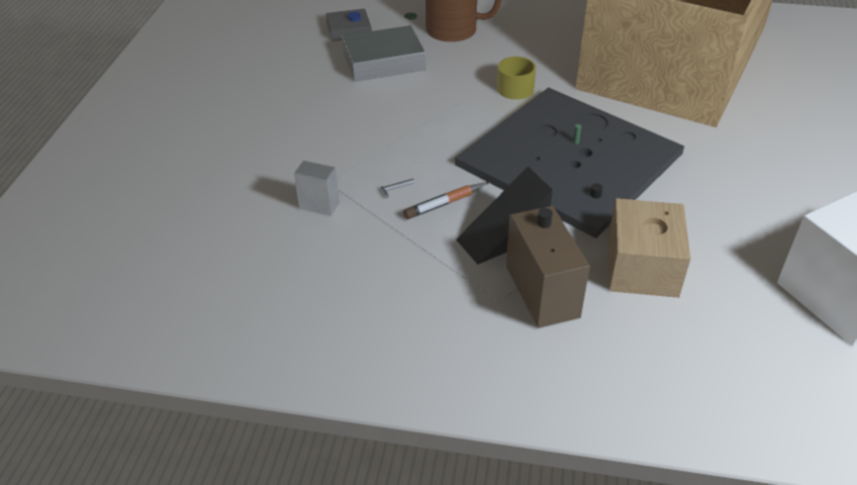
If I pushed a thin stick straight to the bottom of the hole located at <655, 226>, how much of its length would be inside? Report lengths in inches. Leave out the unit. 0.3
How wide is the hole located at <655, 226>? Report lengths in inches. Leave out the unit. 1.0
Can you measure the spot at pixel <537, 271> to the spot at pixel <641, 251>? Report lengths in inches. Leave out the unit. 4.6
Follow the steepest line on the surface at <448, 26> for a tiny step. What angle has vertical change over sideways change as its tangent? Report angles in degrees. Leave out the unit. 90
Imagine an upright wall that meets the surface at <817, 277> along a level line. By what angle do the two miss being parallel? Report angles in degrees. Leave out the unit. 0
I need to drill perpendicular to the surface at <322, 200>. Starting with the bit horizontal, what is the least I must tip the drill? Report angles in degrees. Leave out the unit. 0
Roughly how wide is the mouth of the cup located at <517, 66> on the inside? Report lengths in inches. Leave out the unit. 1.8
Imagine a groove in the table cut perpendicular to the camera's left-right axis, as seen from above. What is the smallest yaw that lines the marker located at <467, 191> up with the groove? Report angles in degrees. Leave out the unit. 61
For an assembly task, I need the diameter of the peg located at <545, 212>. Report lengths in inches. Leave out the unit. 0.6
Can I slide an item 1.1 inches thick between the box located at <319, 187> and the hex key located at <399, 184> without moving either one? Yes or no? Yes
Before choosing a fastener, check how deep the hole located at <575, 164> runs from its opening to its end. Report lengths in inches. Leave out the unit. 0.3
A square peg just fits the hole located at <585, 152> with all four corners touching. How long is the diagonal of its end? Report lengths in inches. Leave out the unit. 0.7
